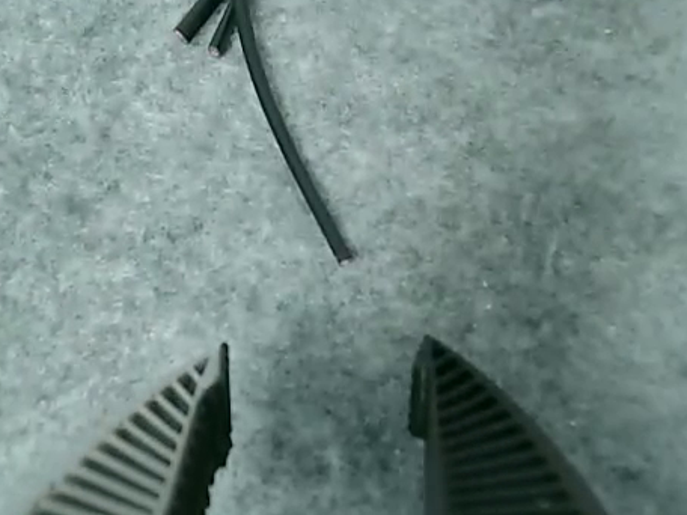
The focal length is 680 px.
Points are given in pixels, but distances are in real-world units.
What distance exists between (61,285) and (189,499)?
8.4 cm

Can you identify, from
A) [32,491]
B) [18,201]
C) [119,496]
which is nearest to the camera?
[119,496]

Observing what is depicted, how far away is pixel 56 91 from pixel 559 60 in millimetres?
129

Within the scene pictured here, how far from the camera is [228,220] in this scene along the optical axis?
0.163 metres

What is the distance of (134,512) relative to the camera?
85mm

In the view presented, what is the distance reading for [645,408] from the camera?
0.495 feet

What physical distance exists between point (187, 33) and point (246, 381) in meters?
0.091

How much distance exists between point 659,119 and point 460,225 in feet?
0.181

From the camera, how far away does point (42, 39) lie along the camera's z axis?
178 mm

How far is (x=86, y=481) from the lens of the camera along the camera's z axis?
0.296 feet

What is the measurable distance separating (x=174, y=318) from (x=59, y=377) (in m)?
0.029

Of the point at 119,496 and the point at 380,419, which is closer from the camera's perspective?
the point at 119,496

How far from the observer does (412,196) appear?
0.165 meters

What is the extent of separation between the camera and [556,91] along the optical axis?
172 mm

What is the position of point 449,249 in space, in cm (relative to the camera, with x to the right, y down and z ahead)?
(2.5, -0.2, 16.1)

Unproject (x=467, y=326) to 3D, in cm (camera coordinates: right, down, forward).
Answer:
(2.8, 1.5, 15.6)

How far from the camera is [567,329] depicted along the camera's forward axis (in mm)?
156

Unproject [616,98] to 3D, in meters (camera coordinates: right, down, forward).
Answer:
(0.067, -0.039, 0.171)

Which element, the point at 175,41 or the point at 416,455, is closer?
the point at 416,455

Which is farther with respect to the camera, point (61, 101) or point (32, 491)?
point (61, 101)

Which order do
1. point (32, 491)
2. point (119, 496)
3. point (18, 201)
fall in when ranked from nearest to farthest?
point (119, 496)
point (32, 491)
point (18, 201)

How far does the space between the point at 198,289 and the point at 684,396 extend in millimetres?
109

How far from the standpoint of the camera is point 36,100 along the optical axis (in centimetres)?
17.3
